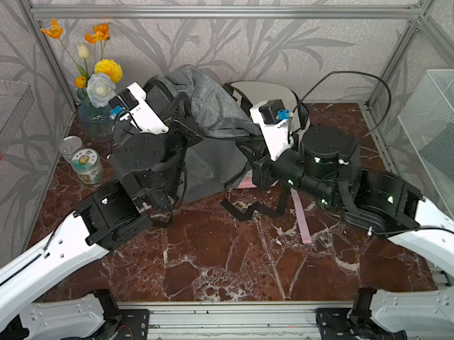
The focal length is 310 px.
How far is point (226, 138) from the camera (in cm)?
54.6
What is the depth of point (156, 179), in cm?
41.1
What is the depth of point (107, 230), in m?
0.41
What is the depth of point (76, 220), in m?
0.43
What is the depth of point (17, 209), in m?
0.94
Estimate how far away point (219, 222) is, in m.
0.93
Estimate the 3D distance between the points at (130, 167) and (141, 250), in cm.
58.0
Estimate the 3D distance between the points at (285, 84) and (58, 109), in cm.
85.2
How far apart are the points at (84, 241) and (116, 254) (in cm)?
50.2
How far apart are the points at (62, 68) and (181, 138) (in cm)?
81.4
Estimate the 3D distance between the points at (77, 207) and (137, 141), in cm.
13.6
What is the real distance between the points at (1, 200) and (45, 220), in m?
0.13
